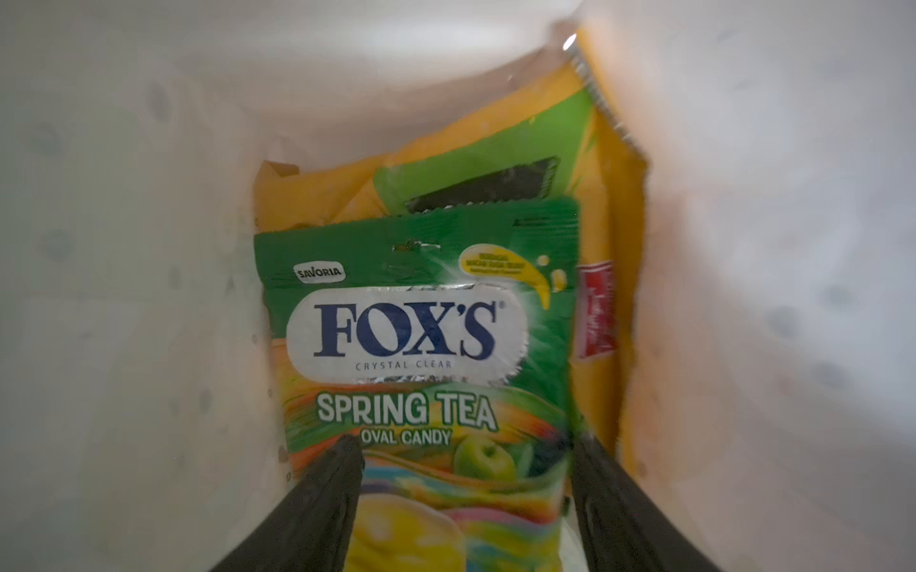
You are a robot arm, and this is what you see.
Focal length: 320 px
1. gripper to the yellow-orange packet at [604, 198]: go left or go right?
right
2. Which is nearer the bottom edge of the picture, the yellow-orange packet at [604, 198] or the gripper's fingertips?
The gripper's fingertips.
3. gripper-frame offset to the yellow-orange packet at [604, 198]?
Right 0.046 m, up 0.062 m, forward 0.038 m.
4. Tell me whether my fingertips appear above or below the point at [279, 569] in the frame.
Above.
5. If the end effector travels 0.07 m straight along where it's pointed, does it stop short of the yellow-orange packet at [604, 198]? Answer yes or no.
No.
